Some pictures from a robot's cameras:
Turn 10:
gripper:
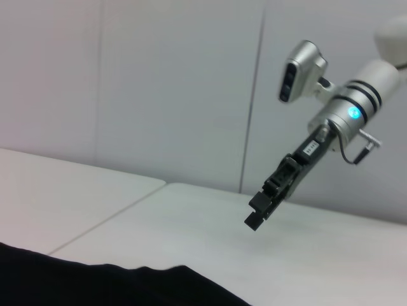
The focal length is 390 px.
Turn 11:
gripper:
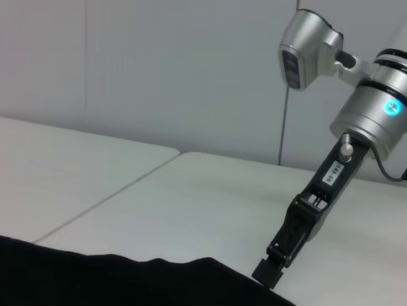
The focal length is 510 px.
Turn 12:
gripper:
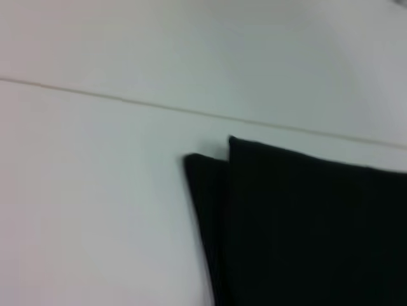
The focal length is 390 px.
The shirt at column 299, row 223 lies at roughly 328 mm from the camera.
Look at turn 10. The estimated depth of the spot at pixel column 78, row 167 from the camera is 968 mm.
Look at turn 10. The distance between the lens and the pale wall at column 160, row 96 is 916 mm.
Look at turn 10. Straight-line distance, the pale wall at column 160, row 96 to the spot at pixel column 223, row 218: 352 mm.
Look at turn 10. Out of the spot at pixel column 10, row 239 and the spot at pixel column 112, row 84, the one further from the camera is the spot at pixel column 112, row 84.
